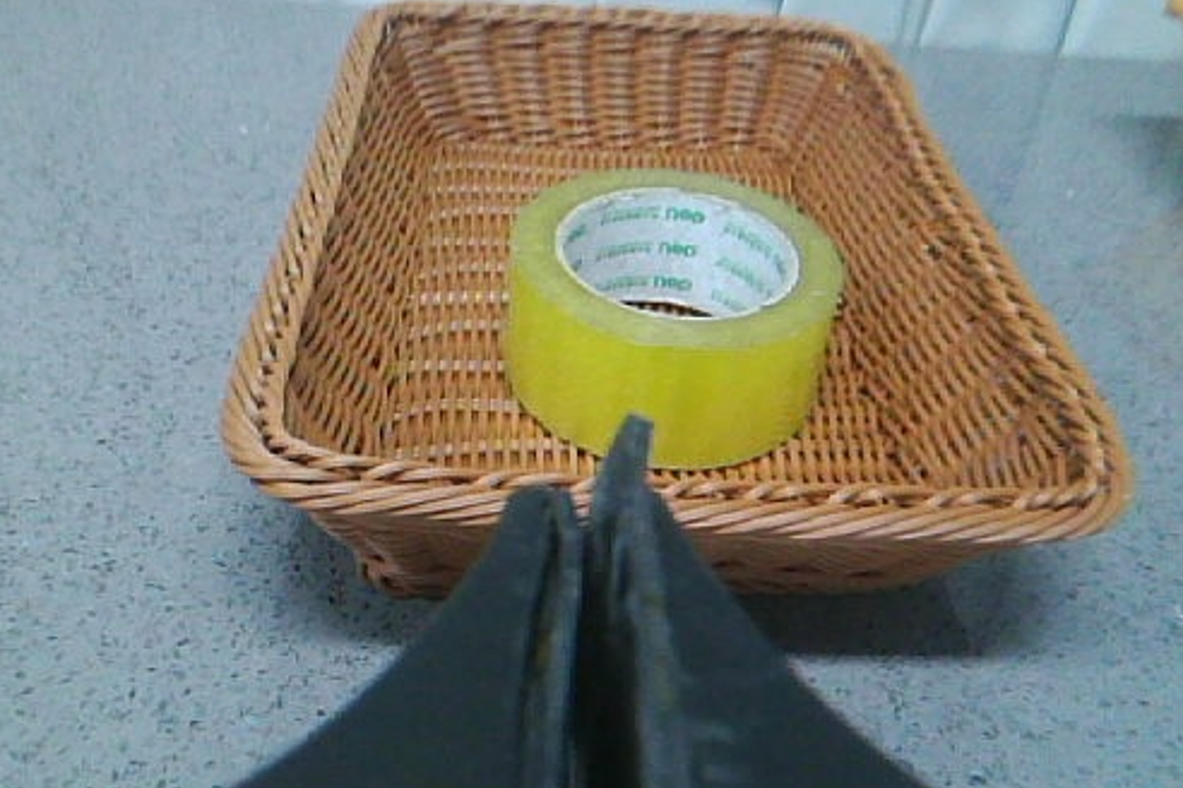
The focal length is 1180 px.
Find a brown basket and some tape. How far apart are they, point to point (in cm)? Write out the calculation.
Brown basket: pixel (958, 438), depth: about 37.4 cm
Tape: pixel (674, 294), depth: about 44.2 cm
Offset across the image: about 9.7 cm
Depth offset = 44.2 - 37.4 = 6.8 cm
Distance = sqrt(offset across the image^2 + depth offset^2) = sqrt(9.7^2 + 6.8^2) = 11.8 cm
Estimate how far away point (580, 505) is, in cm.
28.6
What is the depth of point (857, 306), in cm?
45.5
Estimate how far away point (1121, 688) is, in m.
0.337
